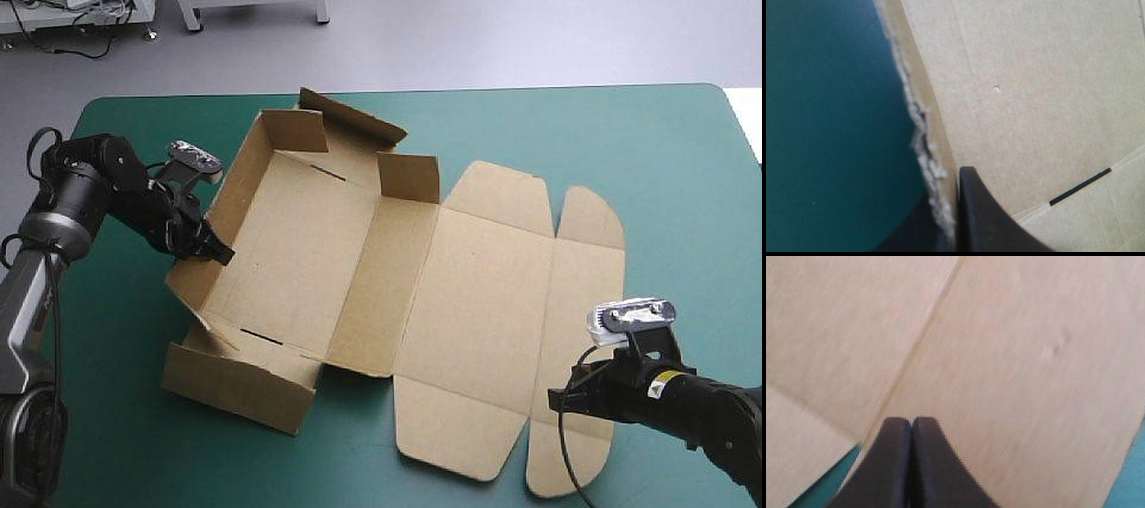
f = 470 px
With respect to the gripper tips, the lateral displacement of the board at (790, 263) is 6.1 cm to the left.
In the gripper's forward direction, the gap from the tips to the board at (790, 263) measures 13.9 cm.
